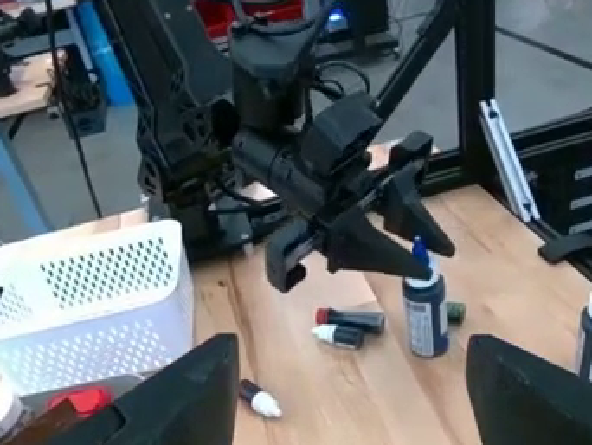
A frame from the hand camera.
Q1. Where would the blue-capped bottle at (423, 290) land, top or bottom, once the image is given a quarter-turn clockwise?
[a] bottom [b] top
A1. a

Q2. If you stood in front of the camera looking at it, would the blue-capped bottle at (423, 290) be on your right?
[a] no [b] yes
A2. a

